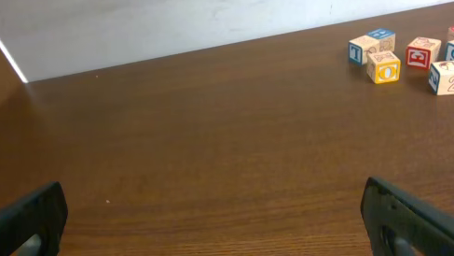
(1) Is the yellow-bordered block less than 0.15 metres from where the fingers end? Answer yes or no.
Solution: No
